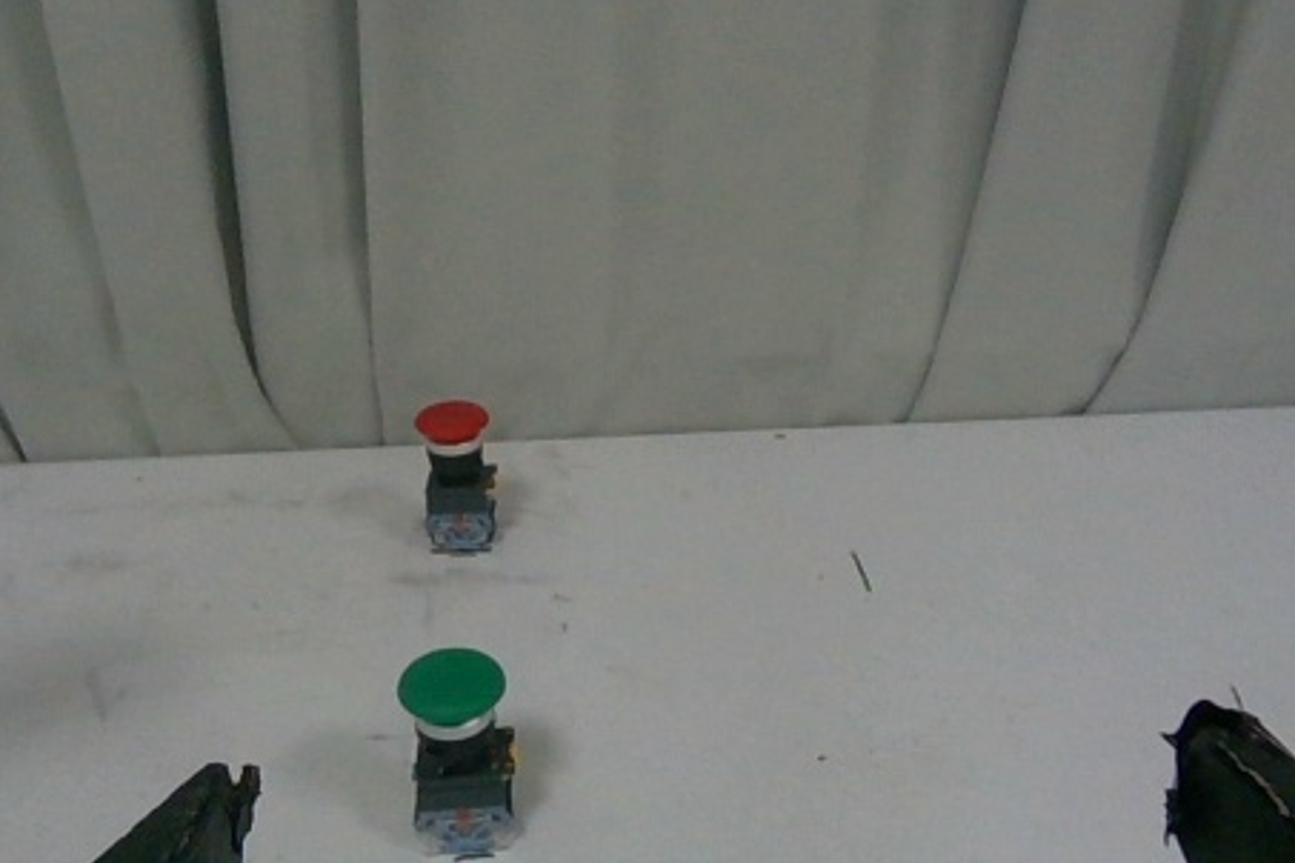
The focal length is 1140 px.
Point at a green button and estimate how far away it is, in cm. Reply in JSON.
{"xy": [453, 687], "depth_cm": 41.2}
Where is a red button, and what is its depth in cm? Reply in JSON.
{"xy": [453, 421], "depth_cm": 58.6}
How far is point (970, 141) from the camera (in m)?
0.619
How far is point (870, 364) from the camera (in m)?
0.697
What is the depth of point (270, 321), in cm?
65.9
